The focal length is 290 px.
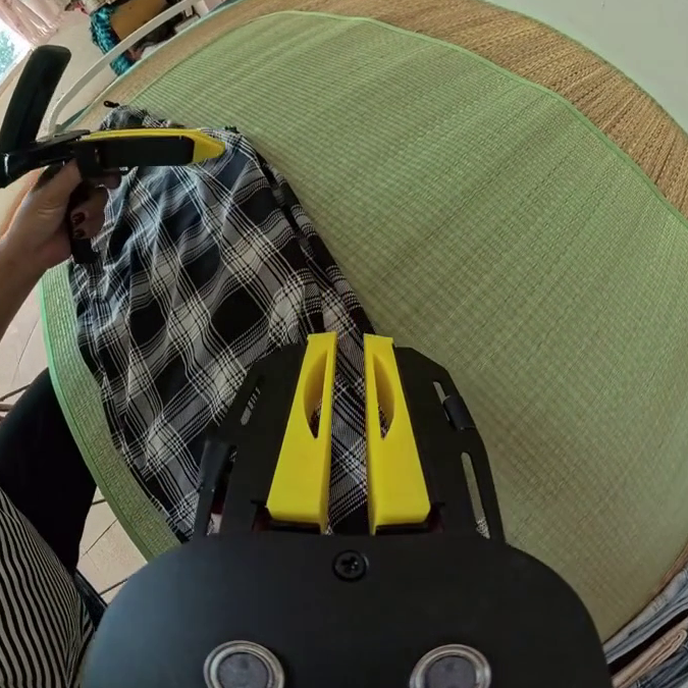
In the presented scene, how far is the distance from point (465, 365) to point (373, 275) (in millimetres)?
97

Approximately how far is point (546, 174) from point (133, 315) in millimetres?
426

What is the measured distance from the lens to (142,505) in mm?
204

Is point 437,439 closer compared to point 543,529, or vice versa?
point 437,439

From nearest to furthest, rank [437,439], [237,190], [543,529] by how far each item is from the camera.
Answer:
[437,439] → [543,529] → [237,190]

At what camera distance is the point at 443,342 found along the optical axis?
0.665ft

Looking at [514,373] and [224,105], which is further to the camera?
[224,105]

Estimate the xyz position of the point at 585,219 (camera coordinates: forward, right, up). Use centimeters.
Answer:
(19.8, 23.0, 12.0)

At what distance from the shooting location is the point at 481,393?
0.193 m

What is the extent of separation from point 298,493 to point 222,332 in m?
0.183

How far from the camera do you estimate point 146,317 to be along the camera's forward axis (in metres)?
0.235

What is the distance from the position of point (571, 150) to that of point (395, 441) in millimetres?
364

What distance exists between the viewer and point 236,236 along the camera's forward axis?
0.771ft

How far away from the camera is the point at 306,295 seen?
0.691 ft

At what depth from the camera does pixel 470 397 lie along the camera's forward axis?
0.635ft

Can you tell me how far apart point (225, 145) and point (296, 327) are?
0.739 ft

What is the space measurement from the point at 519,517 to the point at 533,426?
2.89 inches

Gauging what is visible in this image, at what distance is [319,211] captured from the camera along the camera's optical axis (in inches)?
9.27

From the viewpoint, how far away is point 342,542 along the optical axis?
0.048 meters

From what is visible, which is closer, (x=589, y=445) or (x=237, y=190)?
(x=589, y=445)

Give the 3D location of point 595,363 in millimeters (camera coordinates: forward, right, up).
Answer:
(181, 209, -16)

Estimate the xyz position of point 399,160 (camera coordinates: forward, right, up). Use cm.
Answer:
(23.3, 5.0, 17.1)

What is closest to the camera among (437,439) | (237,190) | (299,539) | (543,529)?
(299,539)
